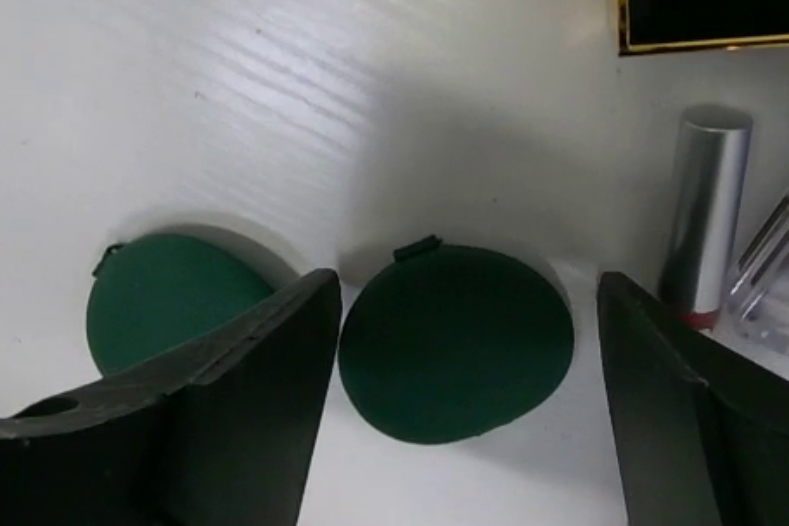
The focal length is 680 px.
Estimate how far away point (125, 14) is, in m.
0.130
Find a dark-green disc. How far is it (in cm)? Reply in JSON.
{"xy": [455, 343], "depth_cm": 14.8}
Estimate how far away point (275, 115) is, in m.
0.137
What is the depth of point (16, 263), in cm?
16.1
